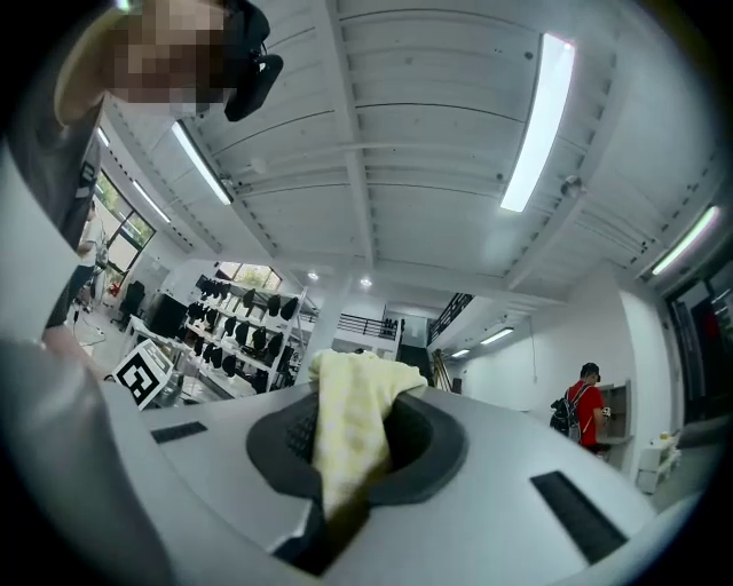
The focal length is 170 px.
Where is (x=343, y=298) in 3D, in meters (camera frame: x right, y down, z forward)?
(-0.351, 0.128, 2.455)

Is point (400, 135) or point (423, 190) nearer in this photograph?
point (400, 135)

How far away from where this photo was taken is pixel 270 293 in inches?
77.17

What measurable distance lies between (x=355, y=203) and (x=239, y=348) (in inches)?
86.46

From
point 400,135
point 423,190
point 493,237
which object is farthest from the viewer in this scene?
point 493,237

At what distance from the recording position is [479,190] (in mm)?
1296

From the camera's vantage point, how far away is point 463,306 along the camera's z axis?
4257mm

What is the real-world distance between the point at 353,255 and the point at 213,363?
2392mm

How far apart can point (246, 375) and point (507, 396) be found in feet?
16.089

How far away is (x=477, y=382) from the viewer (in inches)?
162.04

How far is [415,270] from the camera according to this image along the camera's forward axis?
243.4 centimetres

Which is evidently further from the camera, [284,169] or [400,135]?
[284,169]

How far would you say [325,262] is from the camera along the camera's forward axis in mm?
2699

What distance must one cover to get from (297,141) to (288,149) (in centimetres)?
15.1

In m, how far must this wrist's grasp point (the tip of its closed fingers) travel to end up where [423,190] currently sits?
1.802

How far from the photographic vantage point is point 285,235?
2.593 metres

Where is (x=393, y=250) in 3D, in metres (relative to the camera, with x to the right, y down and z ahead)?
(0.363, -0.550, 2.360)

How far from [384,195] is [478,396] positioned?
5.356 metres

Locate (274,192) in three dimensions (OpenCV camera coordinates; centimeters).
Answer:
(-118.8, -123.3, 187.7)

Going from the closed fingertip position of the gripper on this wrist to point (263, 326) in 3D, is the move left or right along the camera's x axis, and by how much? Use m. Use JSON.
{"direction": "left", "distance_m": 1.126}

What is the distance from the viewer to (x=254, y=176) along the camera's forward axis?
1.680 metres

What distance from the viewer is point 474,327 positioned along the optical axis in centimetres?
358.0

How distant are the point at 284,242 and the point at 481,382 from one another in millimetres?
5819

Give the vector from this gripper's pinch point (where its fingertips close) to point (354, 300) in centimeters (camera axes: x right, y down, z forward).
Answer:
(-61.2, 48.1, 807.5)

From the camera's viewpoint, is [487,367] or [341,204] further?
[487,367]

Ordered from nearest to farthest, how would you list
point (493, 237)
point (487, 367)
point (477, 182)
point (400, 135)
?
point (400, 135) < point (477, 182) < point (493, 237) < point (487, 367)

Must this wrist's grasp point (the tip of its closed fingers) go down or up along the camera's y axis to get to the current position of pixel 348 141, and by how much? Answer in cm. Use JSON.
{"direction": "up", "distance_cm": 120.5}
